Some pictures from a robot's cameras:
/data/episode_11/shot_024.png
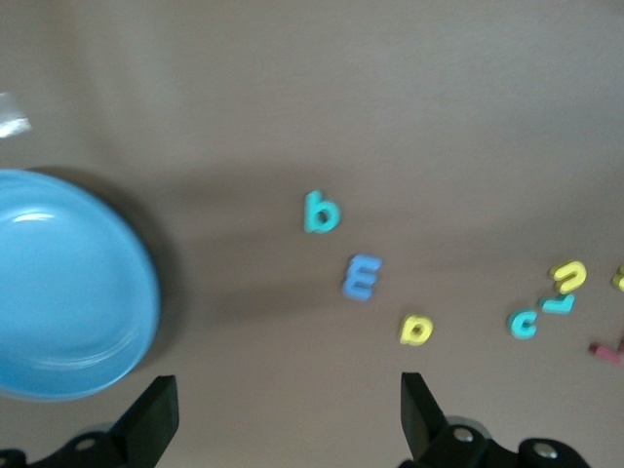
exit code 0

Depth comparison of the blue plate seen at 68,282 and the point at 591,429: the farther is the point at 591,429.
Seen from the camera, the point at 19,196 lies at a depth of 29.4 cm.
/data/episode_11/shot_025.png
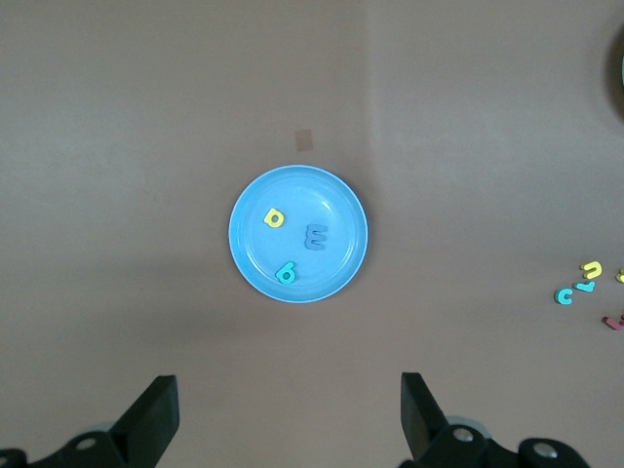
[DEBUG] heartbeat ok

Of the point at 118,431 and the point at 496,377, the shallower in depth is the point at 118,431.
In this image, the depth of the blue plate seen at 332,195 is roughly 54.8 cm.
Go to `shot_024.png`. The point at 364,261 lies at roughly 31.8 cm from the camera.
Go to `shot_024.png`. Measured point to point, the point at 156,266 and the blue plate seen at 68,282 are 7.6 cm apart.
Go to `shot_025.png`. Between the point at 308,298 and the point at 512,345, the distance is 32.6 cm.
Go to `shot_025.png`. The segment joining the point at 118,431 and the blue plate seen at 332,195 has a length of 45.8 cm.
